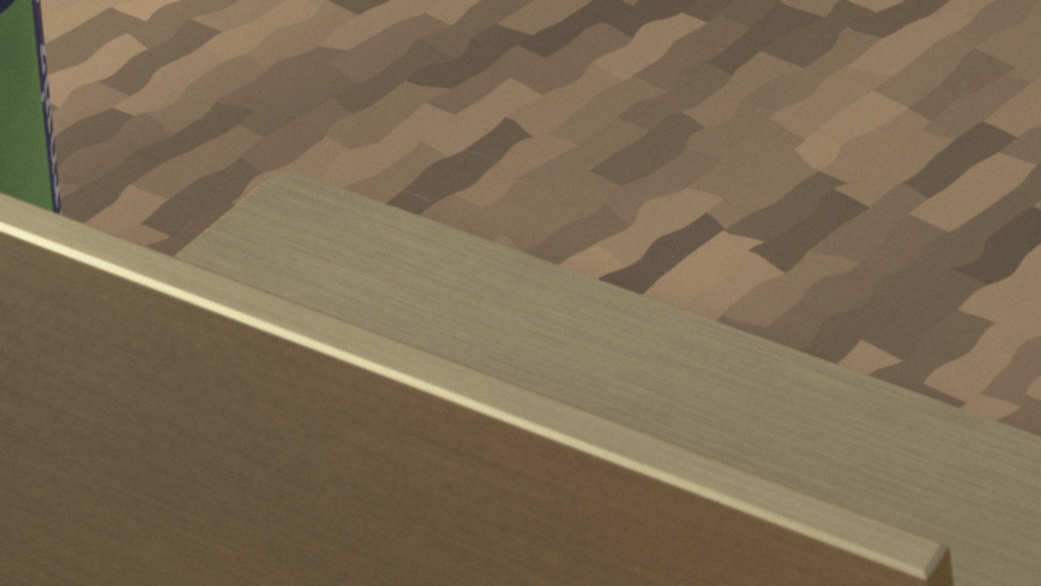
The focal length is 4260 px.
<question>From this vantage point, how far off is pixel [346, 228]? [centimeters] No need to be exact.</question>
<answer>114 cm</answer>
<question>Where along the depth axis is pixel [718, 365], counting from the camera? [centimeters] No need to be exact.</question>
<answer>109 cm</answer>
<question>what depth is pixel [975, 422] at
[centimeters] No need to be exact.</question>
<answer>106 cm</answer>
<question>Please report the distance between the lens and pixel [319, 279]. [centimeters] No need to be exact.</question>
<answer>112 cm</answer>
